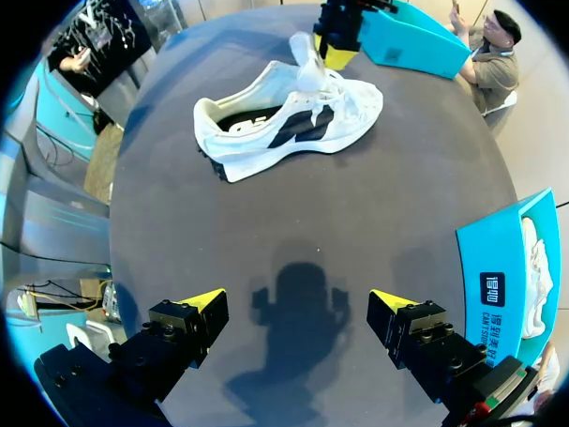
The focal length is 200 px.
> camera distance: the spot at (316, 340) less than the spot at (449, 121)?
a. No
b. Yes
b
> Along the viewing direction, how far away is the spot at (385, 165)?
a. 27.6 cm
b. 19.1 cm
a
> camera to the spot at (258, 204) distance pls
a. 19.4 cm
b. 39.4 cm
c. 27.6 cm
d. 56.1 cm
c
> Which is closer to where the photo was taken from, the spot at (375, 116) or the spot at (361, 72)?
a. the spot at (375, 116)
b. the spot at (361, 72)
a
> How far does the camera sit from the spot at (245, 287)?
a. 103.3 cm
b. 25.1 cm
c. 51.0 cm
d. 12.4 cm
b
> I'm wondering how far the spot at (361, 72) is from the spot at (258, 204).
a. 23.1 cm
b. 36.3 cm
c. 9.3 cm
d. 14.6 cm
b
